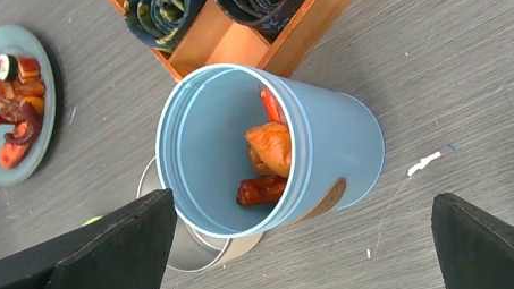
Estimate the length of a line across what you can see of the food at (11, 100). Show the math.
Real size ≈ 14.5 cm
Edge pixels: (9, 55), (16, 166)
Size in the image = √((16 - 9)² + (166 - 55)²) = 111 px
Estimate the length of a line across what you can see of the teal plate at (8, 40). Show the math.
Real size ≈ 21.9 cm
Edge pixels: (8, 25), (8, 185)
Size in the image = 185 - 25 = 160 px
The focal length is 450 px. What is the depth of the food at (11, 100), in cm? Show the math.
Depth = focal length × real size / size in the image = 450 × 14.5 / 111 = 58.8 cm
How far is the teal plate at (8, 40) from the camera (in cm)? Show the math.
Depth = focal length × real size / size in the image = 450 × 21.9 / 160 = 61.6 cm
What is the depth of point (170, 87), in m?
0.491
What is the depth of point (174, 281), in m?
0.488
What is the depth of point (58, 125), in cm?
58.2
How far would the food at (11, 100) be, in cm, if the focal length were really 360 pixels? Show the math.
Depth = focal length × real size / size in the image = 360 × 14.5 / 111 = 47.0 cm
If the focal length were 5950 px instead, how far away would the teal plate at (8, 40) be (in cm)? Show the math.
Depth = focal length × real size / size in the image = 5950 × 21.9 / 160 = 814.4 cm
